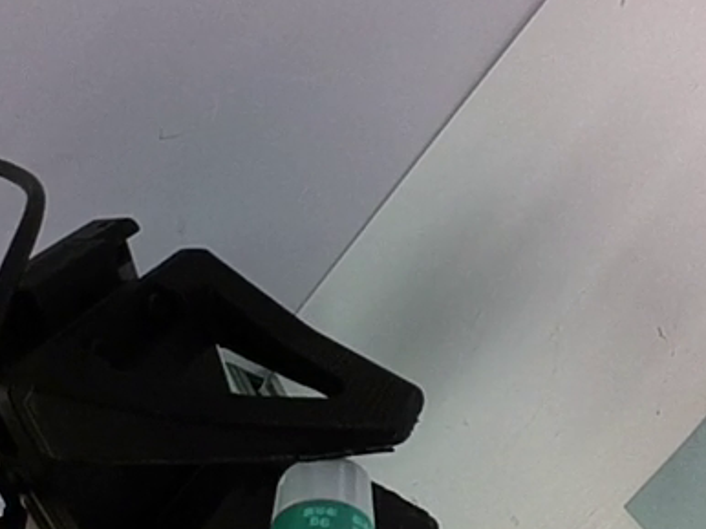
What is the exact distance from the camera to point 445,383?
0.497 metres

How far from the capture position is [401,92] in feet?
1.944

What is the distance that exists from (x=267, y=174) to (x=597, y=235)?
0.296 metres

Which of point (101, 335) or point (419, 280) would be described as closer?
point (101, 335)

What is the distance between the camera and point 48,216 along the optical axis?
19.79 inches

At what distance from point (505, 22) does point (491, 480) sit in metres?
0.442

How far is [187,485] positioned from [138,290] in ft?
0.190

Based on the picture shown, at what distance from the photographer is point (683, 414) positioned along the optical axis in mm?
354

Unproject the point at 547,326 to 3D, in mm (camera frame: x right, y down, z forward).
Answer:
(146, 45, 454)

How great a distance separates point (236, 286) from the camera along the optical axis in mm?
153

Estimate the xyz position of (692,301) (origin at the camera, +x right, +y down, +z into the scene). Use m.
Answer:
(0.228, 0.021, 0.382)

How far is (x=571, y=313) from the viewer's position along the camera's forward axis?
0.445m

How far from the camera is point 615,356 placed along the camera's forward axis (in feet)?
1.333

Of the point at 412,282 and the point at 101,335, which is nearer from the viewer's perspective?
the point at 101,335

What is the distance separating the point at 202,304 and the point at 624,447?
0.327 metres

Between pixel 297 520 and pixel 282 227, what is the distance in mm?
518

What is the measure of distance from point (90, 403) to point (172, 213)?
45.9 cm

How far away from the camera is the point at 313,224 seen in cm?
62.4

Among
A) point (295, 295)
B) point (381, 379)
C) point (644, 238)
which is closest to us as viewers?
point (381, 379)

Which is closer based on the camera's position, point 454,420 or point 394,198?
point 454,420

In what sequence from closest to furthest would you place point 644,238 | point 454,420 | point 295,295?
point 644,238
point 454,420
point 295,295

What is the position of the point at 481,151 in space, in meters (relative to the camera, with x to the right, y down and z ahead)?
(0.121, -0.107, 0.579)

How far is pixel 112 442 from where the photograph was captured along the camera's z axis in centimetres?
11.8
